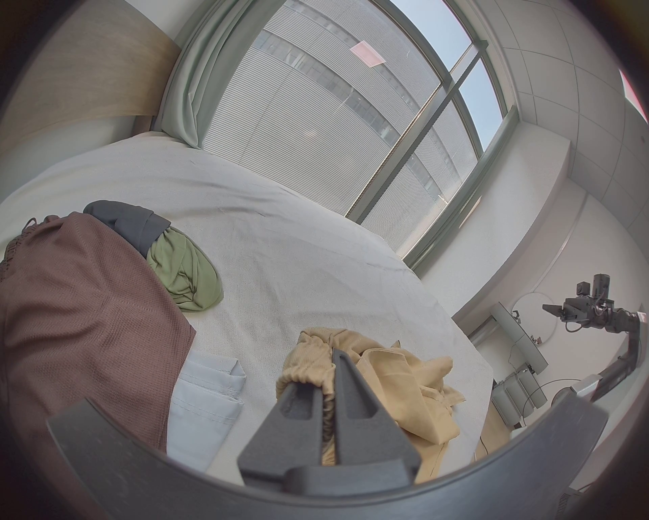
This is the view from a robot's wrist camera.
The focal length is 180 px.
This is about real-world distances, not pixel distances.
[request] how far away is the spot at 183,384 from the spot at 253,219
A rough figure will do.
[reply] Approximately 45 centimeters
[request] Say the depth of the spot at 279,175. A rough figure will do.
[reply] Approximately 115 centimeters
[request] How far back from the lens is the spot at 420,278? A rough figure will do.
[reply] Approximately 201 centimeters
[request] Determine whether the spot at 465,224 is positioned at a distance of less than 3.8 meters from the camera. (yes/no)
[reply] Yes
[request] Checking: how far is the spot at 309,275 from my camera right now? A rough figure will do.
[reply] Approximately 43 centimeters
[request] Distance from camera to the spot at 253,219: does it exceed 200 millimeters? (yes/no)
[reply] Yes
